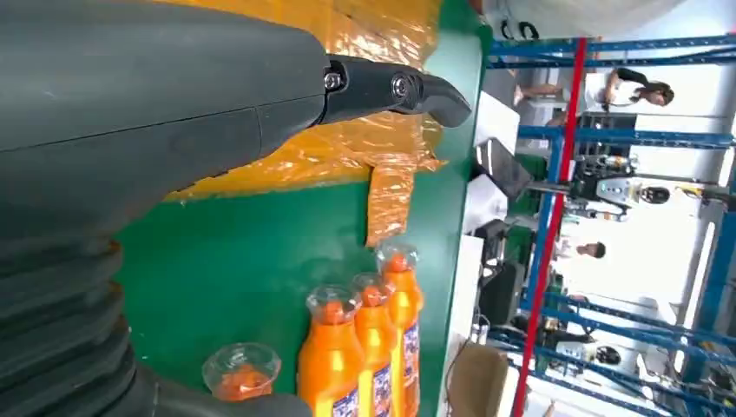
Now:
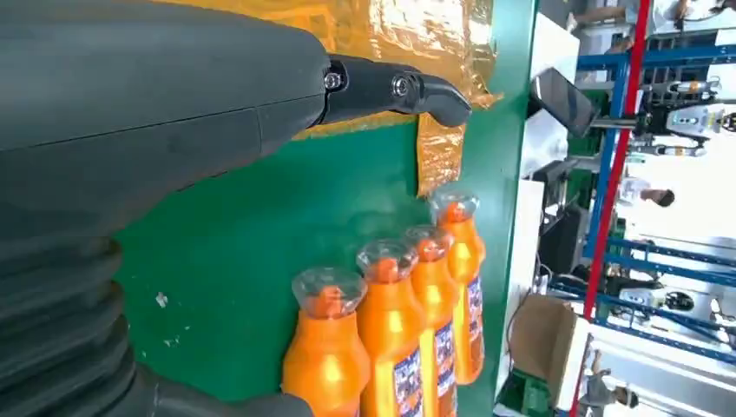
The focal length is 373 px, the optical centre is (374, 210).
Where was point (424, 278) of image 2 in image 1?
[367, 322]
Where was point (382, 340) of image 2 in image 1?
[324, 377]
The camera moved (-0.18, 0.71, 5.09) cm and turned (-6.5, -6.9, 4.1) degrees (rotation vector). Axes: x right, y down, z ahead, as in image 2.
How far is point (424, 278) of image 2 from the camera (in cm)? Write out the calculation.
Same point in image 1: (367, 322)
Lens distortion: small
Corrected for the turn = (367, 322) rotated by (6.5, 6.9, -4.1) degrees = (418, 276)
Parallax in x = 418 - 424 = -6 px, too small to triangulate
Depth by eye ≈ 41.5 cm
